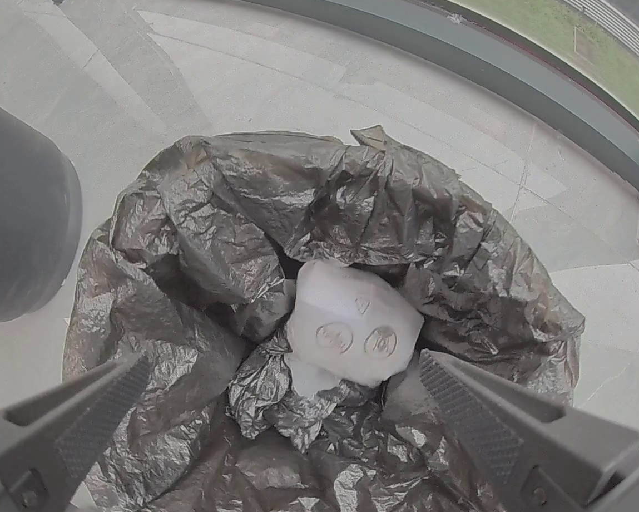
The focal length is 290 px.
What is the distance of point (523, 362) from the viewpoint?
115 millimetres

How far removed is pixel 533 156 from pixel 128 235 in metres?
0.48

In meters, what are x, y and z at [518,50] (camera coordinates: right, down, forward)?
(0.309, -0.284, 0.323)

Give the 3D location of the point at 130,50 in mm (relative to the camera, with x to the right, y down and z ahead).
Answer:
(-344, -375, 382)

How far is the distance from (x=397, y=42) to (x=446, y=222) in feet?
1.32

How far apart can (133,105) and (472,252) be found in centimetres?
50.7

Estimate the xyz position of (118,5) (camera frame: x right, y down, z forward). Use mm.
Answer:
(-437, -549, 396)

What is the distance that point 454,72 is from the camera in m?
0.36

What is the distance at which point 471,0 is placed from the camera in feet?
1.00

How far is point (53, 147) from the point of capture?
12.22 inches

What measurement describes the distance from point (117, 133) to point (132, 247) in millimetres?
404

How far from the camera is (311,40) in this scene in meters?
0.38

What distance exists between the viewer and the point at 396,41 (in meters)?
0.36

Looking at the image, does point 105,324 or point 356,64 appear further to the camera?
point 356,64

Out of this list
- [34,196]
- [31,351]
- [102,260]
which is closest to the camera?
[102,260]

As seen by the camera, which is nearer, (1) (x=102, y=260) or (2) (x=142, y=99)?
(1) (x=102, y=260)

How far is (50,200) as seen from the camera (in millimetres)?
281

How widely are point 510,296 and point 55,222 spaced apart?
18.54 inches

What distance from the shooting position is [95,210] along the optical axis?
0.35m

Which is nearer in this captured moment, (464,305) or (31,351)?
(464,305)

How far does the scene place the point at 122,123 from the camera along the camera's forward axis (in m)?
0.37

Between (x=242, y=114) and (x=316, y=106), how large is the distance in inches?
4.15

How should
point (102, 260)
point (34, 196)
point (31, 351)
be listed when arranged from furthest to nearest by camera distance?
point (31, 351)
point (34, 196)
point (102, 260)
